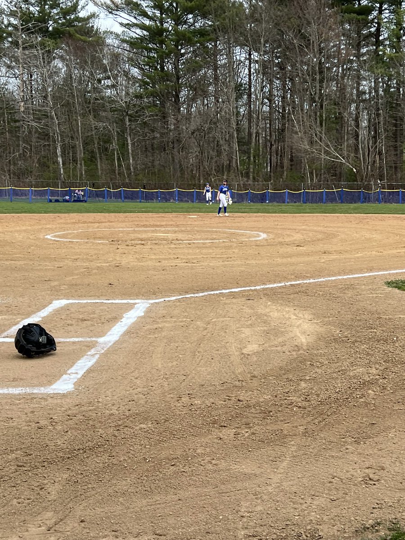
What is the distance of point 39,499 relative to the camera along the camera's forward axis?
2965 millimetres

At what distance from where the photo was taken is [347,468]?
10.8 feet

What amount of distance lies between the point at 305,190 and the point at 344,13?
62.4 feet

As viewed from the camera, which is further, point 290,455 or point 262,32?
point 262,32

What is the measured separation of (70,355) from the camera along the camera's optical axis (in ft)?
17.9

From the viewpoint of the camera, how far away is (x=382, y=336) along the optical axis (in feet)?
19.6

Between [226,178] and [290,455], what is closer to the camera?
[290,455]

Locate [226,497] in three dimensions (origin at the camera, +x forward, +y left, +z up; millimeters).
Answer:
(2996, -135, -1298)

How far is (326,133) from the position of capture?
54.9m

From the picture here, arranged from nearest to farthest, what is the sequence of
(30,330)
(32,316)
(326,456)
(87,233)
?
(326,456) < (30,330) < (32,316) < (87,233)

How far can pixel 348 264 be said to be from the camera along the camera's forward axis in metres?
11.2

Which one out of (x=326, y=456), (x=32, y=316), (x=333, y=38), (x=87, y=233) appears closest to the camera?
(x=326, y=456)

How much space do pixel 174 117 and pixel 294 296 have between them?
53.6 m

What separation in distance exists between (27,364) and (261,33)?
55.8 m

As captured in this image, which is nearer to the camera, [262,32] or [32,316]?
[32,316]

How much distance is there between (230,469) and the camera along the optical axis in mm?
3285

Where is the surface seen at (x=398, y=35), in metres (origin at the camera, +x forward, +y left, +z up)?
(49.88, -18.70, 22.34)

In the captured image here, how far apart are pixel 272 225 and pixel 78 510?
19.5 metres

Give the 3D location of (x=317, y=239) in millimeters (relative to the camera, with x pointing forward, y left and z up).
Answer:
(16047, -3521, 944)

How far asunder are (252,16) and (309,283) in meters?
52.0

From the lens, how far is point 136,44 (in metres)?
54.8

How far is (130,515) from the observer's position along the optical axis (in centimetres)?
283

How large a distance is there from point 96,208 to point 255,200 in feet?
54.0
